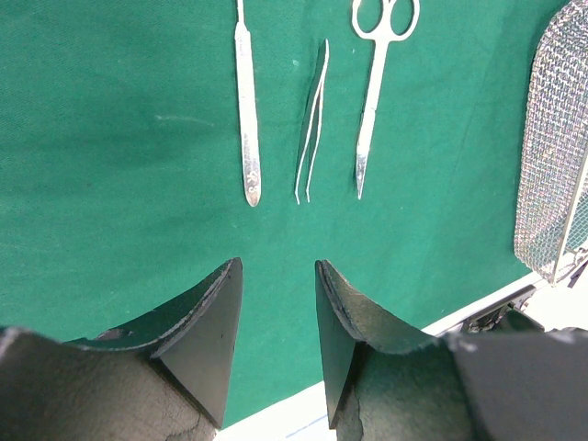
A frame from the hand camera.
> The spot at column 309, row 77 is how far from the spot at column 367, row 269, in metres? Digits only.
0.189
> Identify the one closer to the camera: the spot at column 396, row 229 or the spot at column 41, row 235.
spot at column 41, row 235
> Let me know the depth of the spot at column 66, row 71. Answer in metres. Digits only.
0.149
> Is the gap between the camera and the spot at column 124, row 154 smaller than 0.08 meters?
no
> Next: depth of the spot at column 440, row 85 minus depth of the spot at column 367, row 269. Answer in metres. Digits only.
-0.067
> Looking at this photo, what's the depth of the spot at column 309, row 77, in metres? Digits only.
0.209
